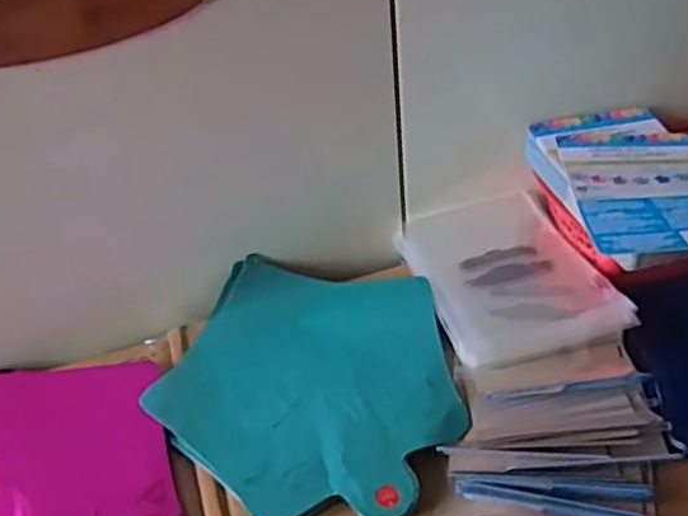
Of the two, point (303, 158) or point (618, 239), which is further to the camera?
point (303, 158)

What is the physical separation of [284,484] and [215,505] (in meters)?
0.051

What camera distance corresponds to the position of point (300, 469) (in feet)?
1.732

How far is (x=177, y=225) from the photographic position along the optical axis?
702 mm

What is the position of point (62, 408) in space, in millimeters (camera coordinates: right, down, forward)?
(-222, 119, 606)

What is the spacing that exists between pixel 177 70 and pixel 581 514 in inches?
20.34

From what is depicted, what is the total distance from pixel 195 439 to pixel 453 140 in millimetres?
348

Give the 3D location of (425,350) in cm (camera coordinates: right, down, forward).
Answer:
(6.3, 7.2, 58.9)

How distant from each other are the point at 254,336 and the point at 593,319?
0.276 meters

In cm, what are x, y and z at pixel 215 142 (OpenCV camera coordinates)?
(-12.2, -10.9, 72.6)

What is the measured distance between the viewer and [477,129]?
2.296 ft

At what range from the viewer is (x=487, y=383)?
558 mm

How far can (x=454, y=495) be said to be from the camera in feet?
1.654

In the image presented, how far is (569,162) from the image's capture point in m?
0.635

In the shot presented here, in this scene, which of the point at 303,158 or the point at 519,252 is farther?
the point at 303,158

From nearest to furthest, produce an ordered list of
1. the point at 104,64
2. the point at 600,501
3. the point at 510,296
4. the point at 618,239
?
the point at 600,501
the point at 618,239
the point at 510,296
the point at 104,64

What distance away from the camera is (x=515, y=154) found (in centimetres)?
71.1

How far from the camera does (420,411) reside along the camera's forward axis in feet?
1.793

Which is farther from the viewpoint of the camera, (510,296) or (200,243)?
(200,243)

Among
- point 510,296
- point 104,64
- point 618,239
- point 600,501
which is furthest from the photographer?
point 104,64

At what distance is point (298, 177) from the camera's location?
2.456 ft

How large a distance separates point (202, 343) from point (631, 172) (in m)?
0.384

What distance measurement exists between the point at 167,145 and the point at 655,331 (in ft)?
1.500
